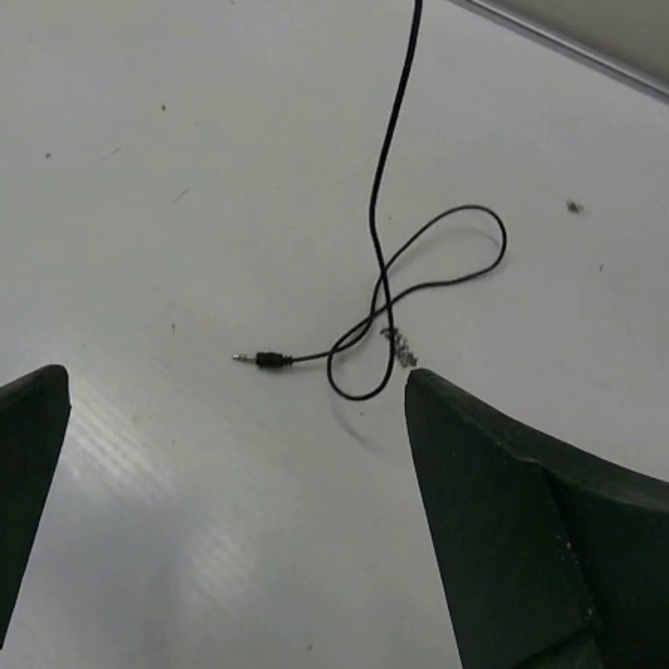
Is the plug at <271, 357> to the gripper's left or to its right?
=> right
Say the depth of the plug at <271, 357>. (Unit: millimeters)
=> 329 mm
